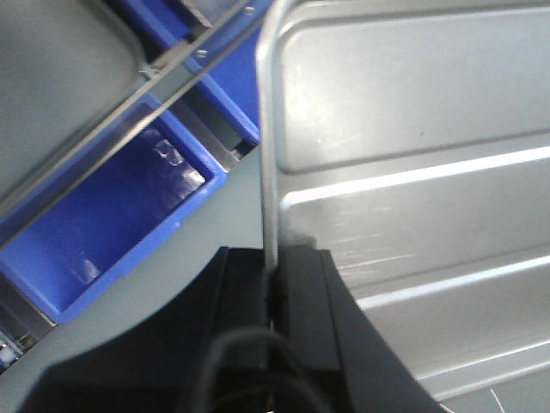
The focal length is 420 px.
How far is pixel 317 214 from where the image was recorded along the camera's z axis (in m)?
0.145

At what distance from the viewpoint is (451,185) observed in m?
0.157

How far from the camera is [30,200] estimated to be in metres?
0.281

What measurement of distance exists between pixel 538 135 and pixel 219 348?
0.156 meters

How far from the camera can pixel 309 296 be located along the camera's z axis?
89 millimetres

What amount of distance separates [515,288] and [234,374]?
0.580ft

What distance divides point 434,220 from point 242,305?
0.102 meters

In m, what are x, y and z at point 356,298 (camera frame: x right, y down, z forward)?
(0.038, 0.045, 0.175)

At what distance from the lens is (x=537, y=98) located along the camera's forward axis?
0.525ft

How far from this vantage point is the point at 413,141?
14.5 cm

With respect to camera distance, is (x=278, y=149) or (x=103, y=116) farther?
(x=103, y=116)

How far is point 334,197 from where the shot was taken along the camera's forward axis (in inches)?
5.65

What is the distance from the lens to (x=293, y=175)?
0.140 meters

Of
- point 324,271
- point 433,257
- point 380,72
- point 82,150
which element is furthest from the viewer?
point 82,150

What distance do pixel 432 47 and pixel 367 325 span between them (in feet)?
0.329

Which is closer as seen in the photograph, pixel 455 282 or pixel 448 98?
pixel 448 98

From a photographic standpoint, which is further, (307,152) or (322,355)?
(307,152)

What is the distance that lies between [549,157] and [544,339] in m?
0.114

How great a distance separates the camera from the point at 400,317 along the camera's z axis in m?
0.187

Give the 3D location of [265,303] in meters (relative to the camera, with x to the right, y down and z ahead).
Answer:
(0.000, 0.024, 0.090)

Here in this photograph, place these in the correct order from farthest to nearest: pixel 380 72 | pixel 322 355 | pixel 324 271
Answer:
pixel 380 72 > pixel 324 271 > pixel 322 355

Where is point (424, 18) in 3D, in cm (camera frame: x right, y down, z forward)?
(5.2, -5.5, 13.9)

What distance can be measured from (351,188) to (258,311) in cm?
7.1
